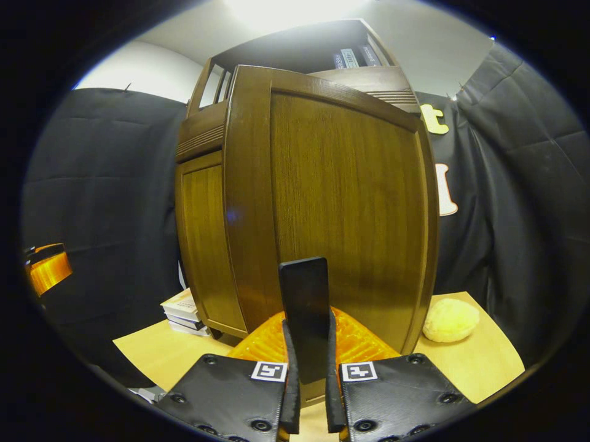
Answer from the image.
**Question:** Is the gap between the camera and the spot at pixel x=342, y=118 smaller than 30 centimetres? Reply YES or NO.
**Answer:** YES

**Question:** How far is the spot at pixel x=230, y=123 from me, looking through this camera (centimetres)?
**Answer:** 13.3

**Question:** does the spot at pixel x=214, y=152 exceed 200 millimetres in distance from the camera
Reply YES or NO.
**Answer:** YES

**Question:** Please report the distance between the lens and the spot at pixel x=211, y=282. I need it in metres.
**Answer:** 0.419

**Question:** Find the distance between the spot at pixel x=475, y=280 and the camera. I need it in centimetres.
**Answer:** 62.6

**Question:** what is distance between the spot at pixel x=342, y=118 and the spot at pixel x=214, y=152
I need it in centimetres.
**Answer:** 29.9

